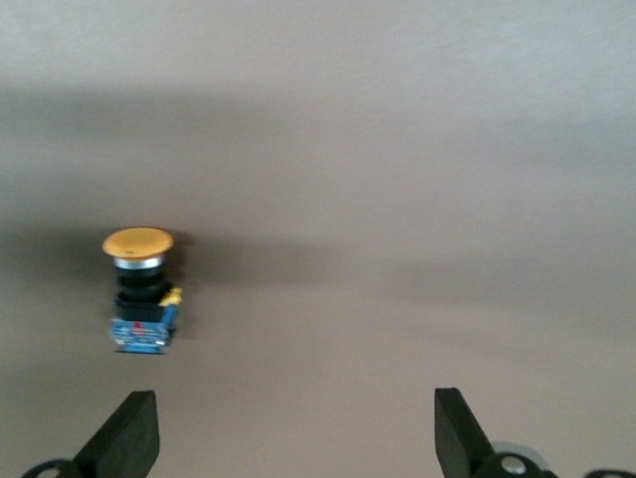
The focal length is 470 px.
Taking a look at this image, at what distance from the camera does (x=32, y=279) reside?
12.65 inches

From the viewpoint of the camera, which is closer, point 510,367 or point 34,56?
point 34,56

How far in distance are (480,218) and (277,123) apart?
14.2cm

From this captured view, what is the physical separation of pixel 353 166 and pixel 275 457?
0.768 feet

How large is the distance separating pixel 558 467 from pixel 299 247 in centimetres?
26.7

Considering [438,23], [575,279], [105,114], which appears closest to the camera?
[438,23]

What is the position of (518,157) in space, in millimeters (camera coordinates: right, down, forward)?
(124, -50, 286)

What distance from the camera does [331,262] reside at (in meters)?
0.312

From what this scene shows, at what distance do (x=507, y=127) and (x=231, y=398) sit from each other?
0.266m

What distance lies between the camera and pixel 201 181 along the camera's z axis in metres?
0.297

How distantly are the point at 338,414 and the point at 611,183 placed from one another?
244 mm

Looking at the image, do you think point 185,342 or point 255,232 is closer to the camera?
point 255,232

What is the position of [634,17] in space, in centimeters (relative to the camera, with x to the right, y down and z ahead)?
(18.0, -12.6, 25.8)

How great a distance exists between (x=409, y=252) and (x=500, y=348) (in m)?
0.099

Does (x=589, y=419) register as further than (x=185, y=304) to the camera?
Yes

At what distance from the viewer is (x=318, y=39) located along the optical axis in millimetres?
267

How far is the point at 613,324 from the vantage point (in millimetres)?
322

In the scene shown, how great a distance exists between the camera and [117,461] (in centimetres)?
12.3

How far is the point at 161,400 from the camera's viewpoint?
352 mm

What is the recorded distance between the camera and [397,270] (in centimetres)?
31.3

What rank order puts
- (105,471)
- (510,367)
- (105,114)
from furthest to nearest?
(510,367), (105,114), (105,471)

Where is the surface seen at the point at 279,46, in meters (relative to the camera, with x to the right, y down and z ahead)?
(-0.022, -0.111, 0.269)

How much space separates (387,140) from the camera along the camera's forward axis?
11.21 inches
